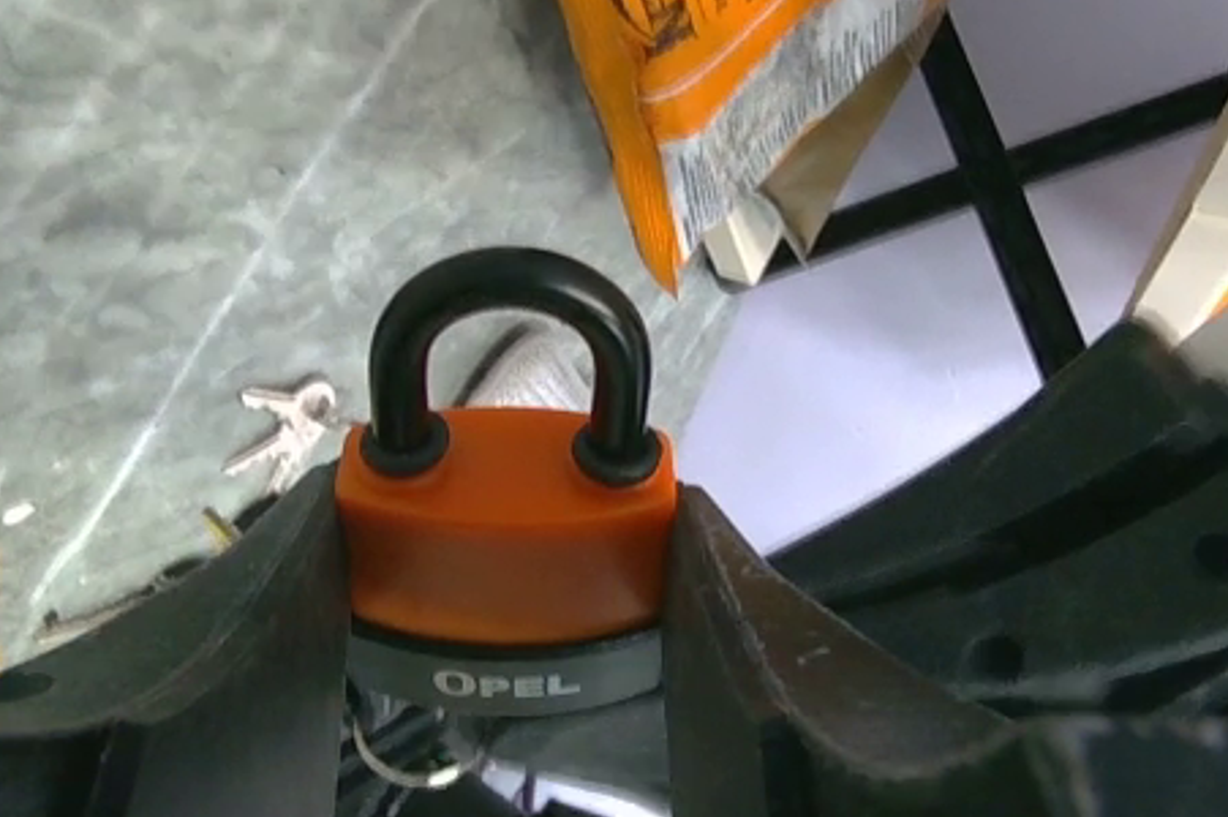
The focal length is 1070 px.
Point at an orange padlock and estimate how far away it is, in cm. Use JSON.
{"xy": [505, 529], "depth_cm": 12.3}
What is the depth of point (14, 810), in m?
0.05
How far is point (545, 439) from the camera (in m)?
0.13
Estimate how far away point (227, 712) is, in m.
0.08
